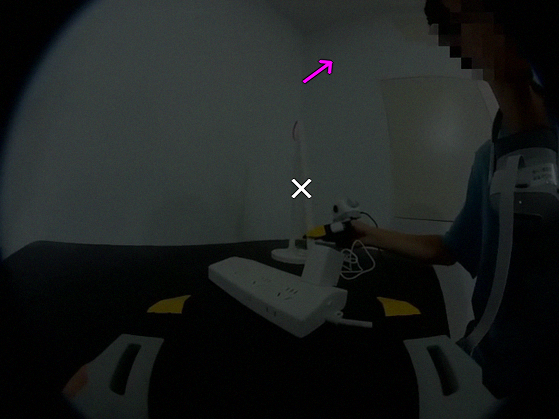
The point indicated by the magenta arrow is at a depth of 916 mm.
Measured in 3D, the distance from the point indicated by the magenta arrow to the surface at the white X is 1066 mm.
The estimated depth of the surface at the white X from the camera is 543 mm.
